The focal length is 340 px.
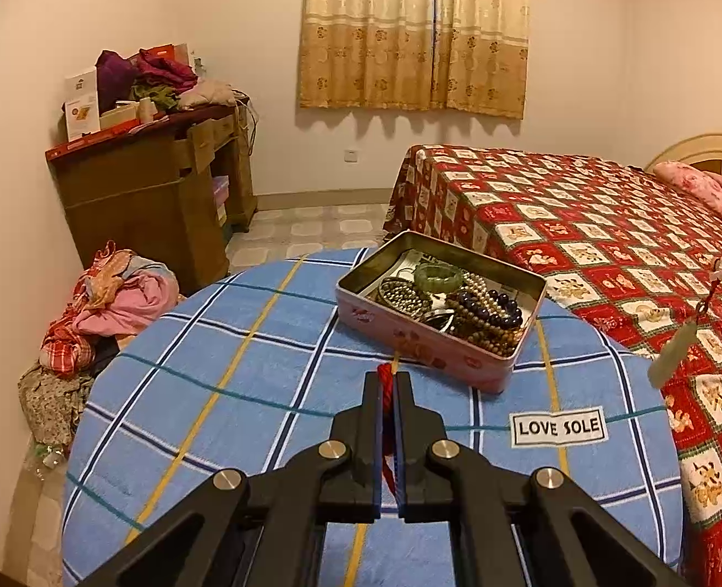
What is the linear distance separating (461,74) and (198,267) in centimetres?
185.0

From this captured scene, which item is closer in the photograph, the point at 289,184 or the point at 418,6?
the point at 418,6

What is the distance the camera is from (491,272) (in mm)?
400

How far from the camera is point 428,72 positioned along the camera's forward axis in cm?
174.3

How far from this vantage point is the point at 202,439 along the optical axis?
250 millimetres

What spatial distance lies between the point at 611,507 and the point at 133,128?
135.5 cm

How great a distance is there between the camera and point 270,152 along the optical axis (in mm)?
2046

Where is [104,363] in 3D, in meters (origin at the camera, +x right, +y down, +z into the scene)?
(-0.860, 0.229, 0.873)

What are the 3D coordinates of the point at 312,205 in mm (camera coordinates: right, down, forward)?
(-342, -607, 2272)

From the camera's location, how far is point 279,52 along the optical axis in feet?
5.407

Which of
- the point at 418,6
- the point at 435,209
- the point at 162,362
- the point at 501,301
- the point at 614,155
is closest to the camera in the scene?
the point at 162,362

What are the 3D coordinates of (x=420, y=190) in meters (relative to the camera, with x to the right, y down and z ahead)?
(0.216, -0.378, 1.186)

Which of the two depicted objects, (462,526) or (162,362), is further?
(162,362)

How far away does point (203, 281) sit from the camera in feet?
4.064

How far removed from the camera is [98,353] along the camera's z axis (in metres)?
0.870

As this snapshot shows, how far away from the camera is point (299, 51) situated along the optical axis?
5.453ft

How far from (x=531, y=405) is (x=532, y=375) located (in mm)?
38

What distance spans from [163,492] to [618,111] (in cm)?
325.5

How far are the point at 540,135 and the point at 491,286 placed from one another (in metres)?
2.321

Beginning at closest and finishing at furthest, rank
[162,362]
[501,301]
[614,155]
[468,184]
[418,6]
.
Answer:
[162,362], [501,301], [468,184], [418,6], [614,155]

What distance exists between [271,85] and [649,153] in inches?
106.88

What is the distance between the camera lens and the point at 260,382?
307 millimetres

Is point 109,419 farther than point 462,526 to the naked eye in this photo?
Yes
